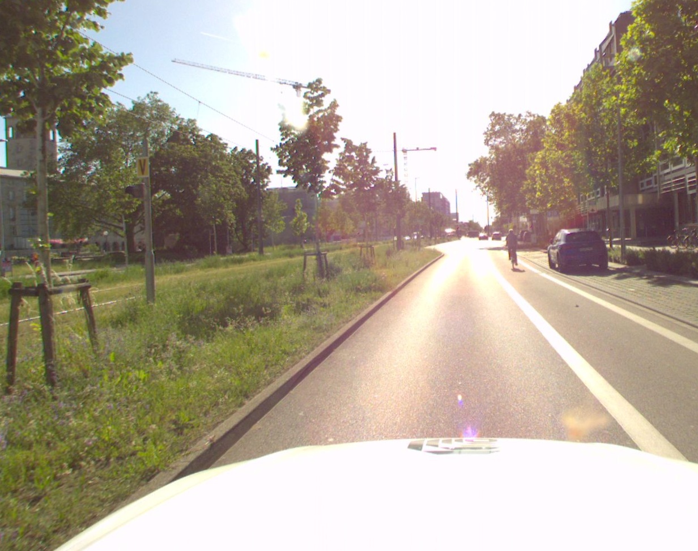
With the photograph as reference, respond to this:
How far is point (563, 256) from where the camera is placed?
19987 millimetres

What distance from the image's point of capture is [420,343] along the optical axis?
8.11 metres

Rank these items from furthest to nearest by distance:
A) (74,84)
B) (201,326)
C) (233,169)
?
(233,169) > (201,326) > (74,84)

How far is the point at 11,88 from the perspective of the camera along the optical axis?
6750 mm

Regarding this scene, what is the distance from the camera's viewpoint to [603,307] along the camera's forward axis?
10760 millimetres

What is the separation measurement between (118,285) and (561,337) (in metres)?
19.6

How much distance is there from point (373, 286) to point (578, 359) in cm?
882

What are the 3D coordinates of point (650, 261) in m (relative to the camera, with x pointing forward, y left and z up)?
(17.16, -10.20, 0.40)

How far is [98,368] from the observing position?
5382mm

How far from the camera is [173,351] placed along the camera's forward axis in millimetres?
7006

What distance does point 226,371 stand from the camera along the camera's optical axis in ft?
20.7

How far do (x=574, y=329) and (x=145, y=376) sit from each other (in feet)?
20.4

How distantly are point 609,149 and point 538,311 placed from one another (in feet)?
49.3

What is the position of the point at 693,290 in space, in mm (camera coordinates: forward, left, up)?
(12595, -8651, -438)

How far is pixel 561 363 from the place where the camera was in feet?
21.0

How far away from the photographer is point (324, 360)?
7.25 m

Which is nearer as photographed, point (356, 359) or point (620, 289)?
point (356, 359)

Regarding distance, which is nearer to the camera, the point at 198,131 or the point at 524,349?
the point at 524,349

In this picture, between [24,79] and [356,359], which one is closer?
[24,79]

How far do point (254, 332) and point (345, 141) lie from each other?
10.3 m

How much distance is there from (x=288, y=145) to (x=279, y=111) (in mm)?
1077

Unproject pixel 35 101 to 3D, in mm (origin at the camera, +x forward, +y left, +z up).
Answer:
(6607, 3349, 1914)

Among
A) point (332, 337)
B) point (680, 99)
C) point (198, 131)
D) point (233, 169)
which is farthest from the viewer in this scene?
point (198, 131)
